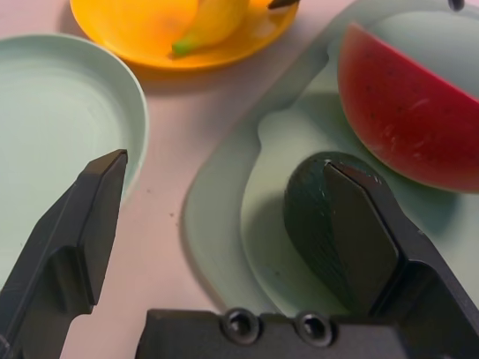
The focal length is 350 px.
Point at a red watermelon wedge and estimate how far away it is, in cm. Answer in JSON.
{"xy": [417, 122], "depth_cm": 18.0}
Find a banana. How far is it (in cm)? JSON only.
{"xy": [223, 9], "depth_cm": 28.2}
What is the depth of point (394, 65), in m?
0.182
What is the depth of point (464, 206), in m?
0.201
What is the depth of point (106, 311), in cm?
18.6
